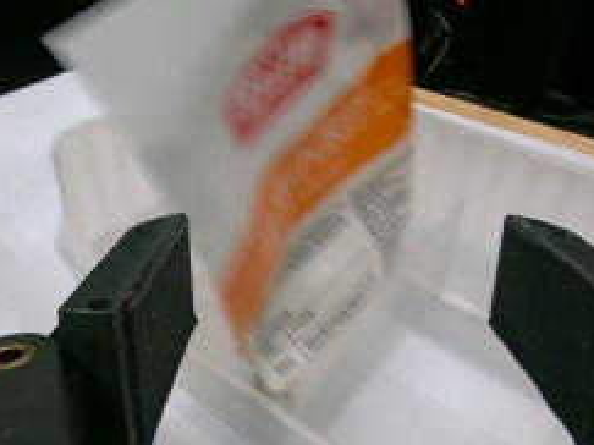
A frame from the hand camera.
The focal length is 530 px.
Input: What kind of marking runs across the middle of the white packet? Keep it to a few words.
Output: A wide orange band
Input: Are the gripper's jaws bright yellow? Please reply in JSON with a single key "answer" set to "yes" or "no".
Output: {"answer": "no"}
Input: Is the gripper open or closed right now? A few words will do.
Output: Open, jaws apart
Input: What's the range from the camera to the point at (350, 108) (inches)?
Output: roughly 7.0 in
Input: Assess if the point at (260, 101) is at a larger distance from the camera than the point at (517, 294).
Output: yep
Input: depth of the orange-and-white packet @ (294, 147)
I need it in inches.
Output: roughly 6.6 in
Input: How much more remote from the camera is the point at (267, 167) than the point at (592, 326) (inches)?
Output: roughly 3.4 in
